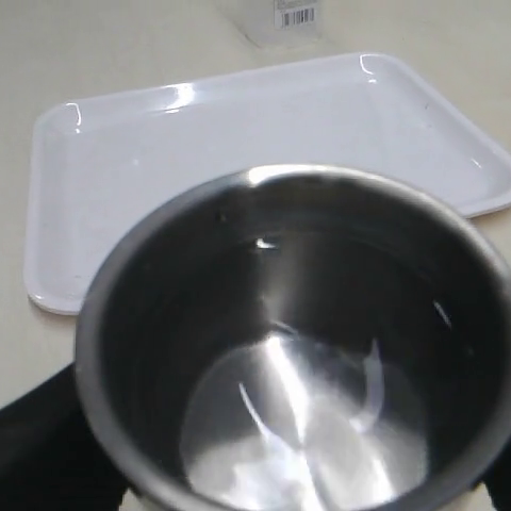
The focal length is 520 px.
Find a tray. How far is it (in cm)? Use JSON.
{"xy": [114, 154], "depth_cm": 33.1}
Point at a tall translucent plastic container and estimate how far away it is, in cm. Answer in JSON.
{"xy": [270, 21], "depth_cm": 43.4}
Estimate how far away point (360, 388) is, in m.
0.12
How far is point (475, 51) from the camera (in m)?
0.44
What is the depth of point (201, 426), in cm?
11.1
